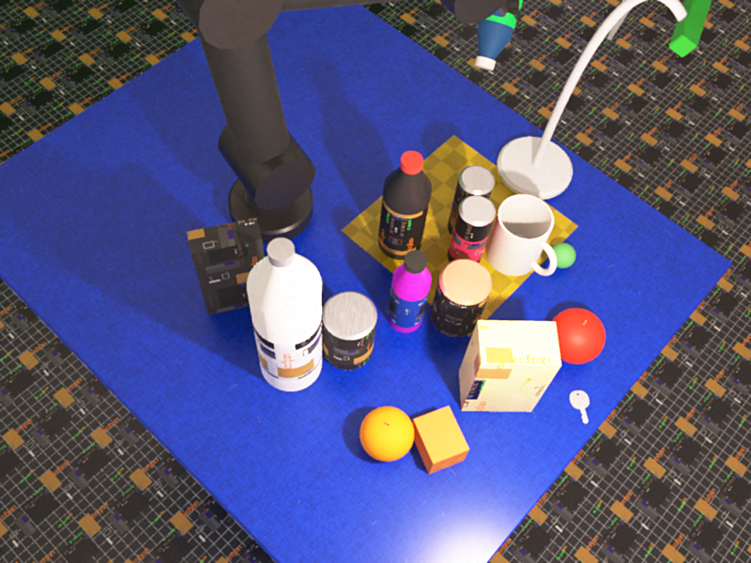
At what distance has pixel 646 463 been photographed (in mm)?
2059

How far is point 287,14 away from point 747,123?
1.841 m

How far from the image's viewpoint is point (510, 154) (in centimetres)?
133.2

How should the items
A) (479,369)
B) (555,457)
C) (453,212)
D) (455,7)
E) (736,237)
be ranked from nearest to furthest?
(455,7) < (479,369) < (555,457) < (453,212) < (736,237)

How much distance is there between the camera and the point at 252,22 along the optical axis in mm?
858

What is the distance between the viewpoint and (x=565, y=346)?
1.117 metres

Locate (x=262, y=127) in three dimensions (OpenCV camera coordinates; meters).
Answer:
(-0.148, -0.202, 1.033)

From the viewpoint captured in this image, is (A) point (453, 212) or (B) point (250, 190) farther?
(A) point (453, 212)

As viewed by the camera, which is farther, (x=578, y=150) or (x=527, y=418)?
(x=578, y=150)

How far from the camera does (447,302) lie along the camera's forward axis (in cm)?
109.9

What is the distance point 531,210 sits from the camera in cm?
121.0

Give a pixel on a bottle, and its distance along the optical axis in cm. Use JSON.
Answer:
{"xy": [494, 38], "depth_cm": 120.0}

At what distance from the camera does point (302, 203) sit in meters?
1.240

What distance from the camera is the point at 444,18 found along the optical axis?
111.62 inches

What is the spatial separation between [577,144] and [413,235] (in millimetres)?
1566

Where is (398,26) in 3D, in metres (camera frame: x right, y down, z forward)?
(0.081, -0.903, 2.801)

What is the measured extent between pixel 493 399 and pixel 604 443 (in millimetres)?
1122

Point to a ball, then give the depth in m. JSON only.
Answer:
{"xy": [564, 255], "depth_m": 1.216}

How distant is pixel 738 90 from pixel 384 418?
2.268 metres
